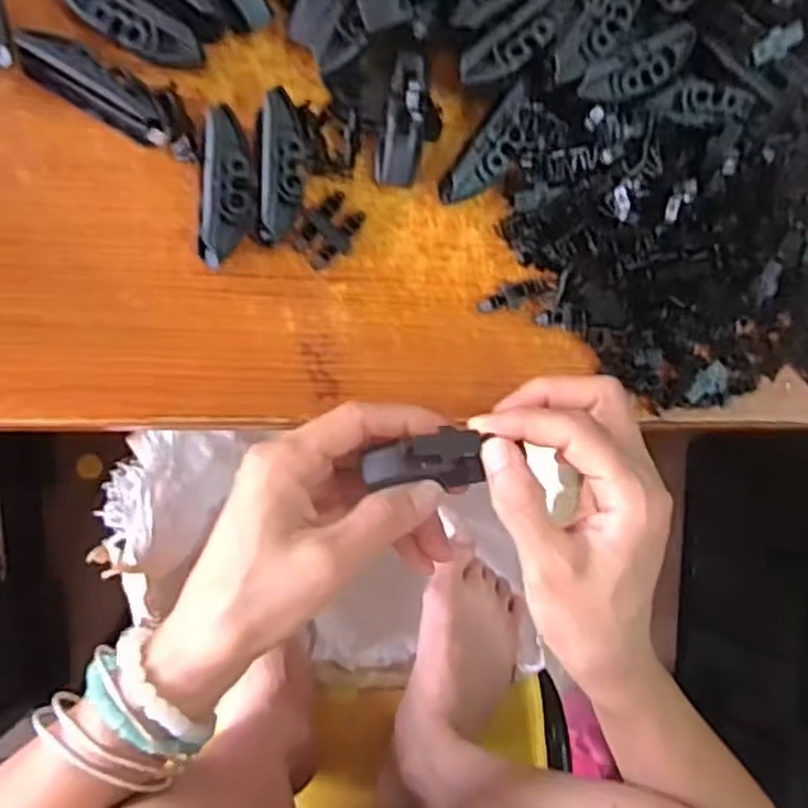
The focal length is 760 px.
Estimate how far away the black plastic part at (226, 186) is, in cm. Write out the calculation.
Edge pixels: (223, 104), (217, 268)
Physical size ≈ 7.4 cm
Size in the image = √((223 - 217)² + (268 - 104)²) = 164 px
Depth = focal length × physical size / size in the image = 760 × 7.4 / 164 = 34.3 cm
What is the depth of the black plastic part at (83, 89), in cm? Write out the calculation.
Edge pixels: (12, 36), (169, 128)
Physical size ≈ 8.0 cm
Size in the image = √((169 - 12)² + (128 - 36)²) = 182 px
Depth = focal length × physical size / size in the image = 760 × 8.0 / 182 = 33.4 cm
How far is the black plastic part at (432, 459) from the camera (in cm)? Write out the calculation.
Edge pixels: (359, 461), (482, 461)
Physical size ≈ 4.8 cm
Size in the image = 482 - 359 = 123 px
Depth = focal length × physical size / size in the image = 760 × 4.8 / 123 = 29.7 cm
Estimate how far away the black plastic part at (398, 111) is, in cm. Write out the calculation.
Edge pixels: (418, 53), (391, 187)
Physical size ≈ 6.3 cm
Size in the image = √((418 - 391)² + (187 - 53)²) = 137 px
Depth = focal length × physical size / size in the image = 760 × 6.3 / 137 = 34.9 cm
